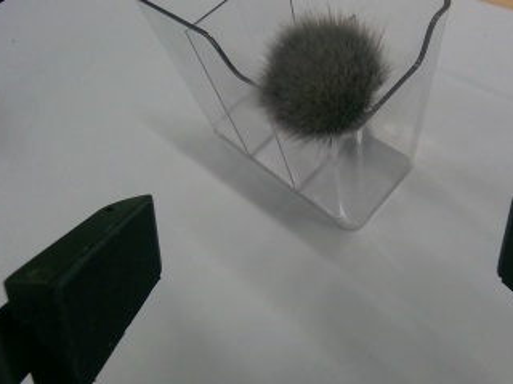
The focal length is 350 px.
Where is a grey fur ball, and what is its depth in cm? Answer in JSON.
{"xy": [326, 68], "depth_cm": 7.2}
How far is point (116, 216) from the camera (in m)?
0.078
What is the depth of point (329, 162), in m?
0.145
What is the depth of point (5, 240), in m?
0.231
